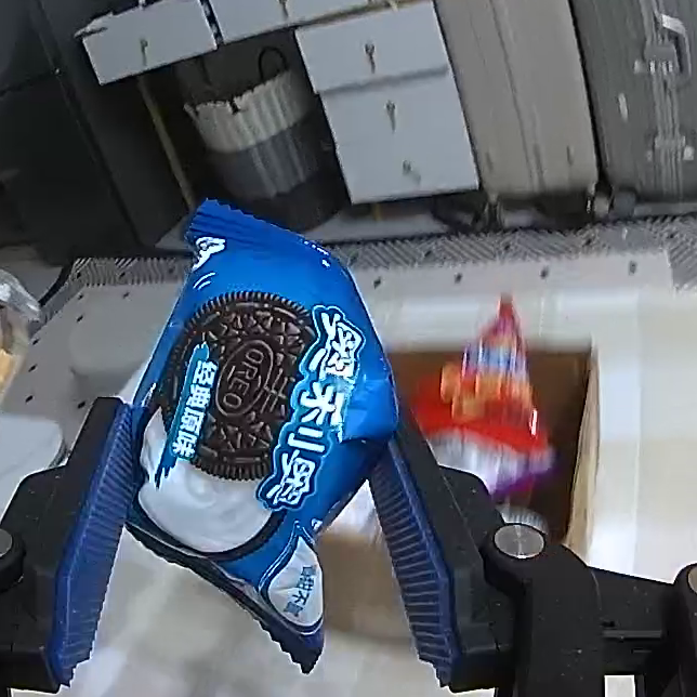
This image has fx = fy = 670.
The estimated width of the Oreo packet is 43 millimeters.
Of the box at [359, 591] and the Oreo packet, the camera is closer to the Oreo packet.
A ruler laid along the Oreo packet would read about 65 millimeters.
